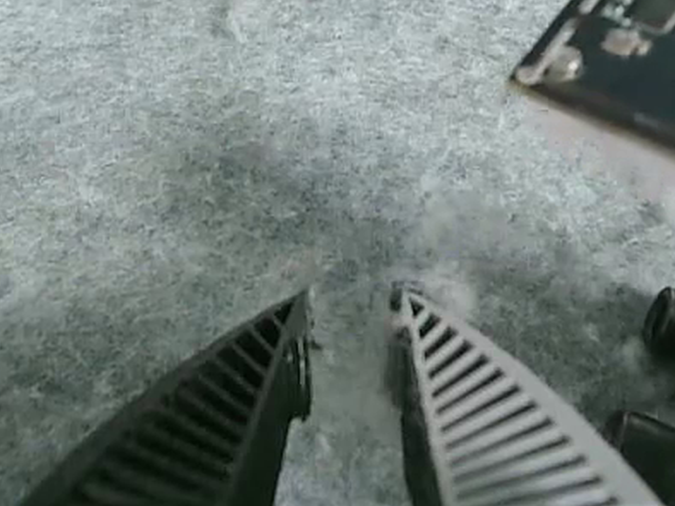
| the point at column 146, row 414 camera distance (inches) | 4 |
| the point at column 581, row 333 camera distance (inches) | 8 |
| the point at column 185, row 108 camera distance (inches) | 9 |
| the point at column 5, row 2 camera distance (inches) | 10 |
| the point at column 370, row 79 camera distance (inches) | 10 |
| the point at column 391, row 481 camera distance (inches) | 7 |
